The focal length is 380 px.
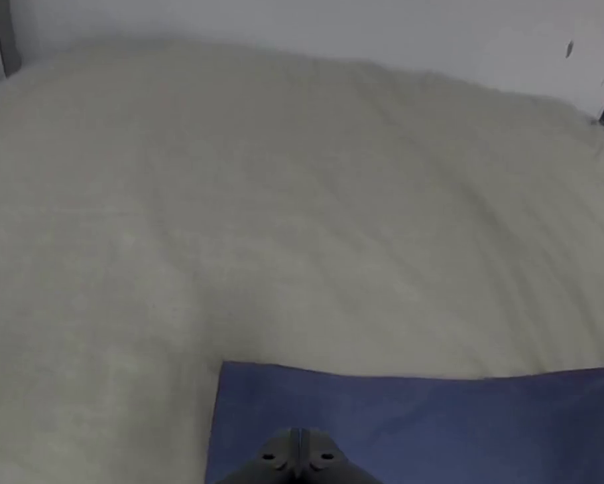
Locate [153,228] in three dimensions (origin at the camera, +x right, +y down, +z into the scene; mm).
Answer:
(-120, -12, 289)

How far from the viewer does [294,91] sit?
56.6cm

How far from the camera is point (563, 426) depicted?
7.24 inches

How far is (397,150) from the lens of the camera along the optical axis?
0.44m

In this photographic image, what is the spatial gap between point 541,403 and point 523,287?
0.371 ft

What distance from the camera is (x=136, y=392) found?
0.623 feet

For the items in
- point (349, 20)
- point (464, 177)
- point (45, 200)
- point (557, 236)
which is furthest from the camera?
point (349, 20)

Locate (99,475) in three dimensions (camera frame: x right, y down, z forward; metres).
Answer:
(-0.105, 0.119, 0.151)

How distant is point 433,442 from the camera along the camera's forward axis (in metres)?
0.18

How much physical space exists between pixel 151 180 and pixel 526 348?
1.154 feet

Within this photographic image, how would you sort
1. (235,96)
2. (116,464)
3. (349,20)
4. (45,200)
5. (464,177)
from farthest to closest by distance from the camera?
(349,20) → (235,96) → (464,177) → (45,200) → (116,464)

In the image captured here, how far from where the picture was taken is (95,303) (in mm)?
230

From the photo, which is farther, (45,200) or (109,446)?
(45,200)

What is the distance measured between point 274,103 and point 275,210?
10.08 inches

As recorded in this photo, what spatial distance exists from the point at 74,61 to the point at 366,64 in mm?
644

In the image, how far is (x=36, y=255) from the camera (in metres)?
0.25

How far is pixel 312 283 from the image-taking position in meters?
0.27

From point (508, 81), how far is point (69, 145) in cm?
106.6

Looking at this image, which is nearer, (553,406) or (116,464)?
(116,464)

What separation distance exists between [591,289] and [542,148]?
0.36m

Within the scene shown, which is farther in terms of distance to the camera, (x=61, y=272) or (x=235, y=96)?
(x=235, y=96)

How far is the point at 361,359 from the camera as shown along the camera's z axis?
22.4cm

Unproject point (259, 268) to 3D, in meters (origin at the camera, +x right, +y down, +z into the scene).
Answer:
(-0.031, 0.019, 0.271)
